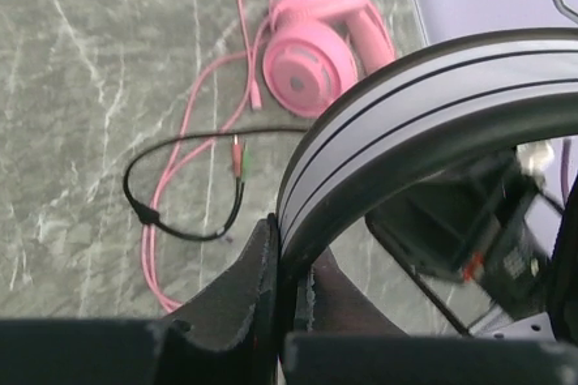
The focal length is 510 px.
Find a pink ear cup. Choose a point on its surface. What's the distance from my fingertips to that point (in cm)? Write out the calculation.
Where the fingertips would meet: at (298, 235), depth ≈ 14.9 cm
Pink ear cup: at (308, 60), depth ≈ 51.5 cm
Ahead = object depth - fingertip depth = 51.5 - 14.9 = 36.6 cm
Right of the fingertips ≈ -0.5 cm
Down from the fingertips ≈ -13.2 cm
Distance = √(ahead² + right² + down²) = √(36.6² + (-0.5)² + (-13.2)²) = 38.9 cm
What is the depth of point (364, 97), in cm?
11.0
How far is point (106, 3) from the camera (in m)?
0.472
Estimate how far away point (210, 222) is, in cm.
50.5
